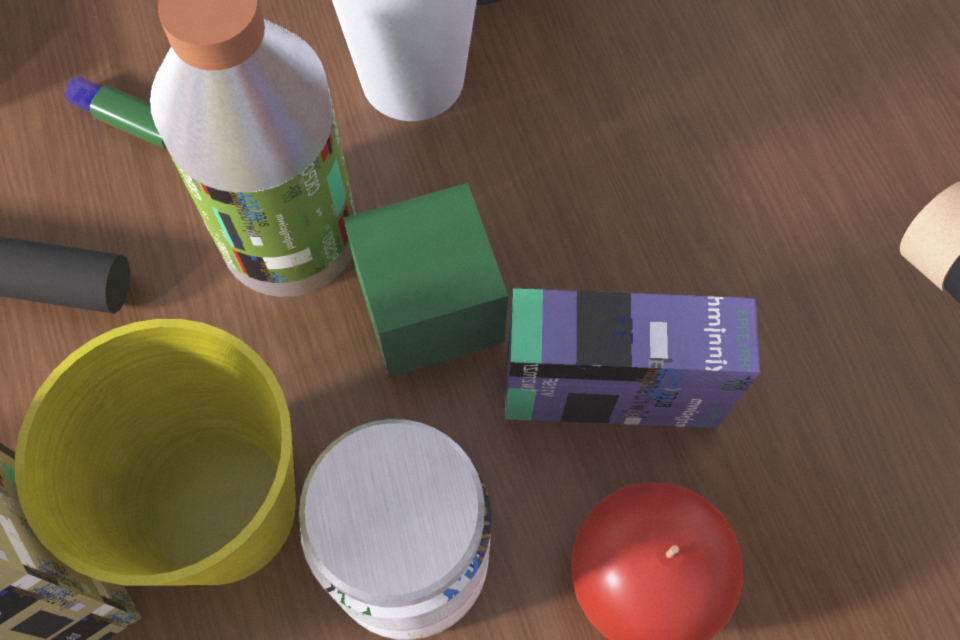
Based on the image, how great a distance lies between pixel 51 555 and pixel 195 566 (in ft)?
0.172

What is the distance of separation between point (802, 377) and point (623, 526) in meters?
0.124

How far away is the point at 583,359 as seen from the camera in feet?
1.214

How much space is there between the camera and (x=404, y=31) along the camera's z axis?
41.6 centimetres

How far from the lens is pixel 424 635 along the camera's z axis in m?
0.390

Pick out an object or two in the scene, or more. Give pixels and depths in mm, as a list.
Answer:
- cube [428, 279]: 404 mm
- box [629, 357]: 370 mm

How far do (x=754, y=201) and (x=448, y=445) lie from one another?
0.710 ft

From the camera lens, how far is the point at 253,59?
336 mm

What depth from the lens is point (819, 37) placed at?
508 mm

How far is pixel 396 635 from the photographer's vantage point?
38.3 cm

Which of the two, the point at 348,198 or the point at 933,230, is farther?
the point at 348,198

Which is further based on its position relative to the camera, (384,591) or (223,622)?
(223,622)

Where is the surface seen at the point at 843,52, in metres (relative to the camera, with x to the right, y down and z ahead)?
(0.173, -0.127, 0.505)

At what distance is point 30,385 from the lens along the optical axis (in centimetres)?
44.0

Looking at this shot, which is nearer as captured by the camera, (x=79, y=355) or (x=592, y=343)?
(x=79, y=355)

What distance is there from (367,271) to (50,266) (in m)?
0.135

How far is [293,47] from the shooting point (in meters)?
0.356

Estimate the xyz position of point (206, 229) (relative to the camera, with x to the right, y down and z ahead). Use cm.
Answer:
(-12.0, -4.0, 46.7)
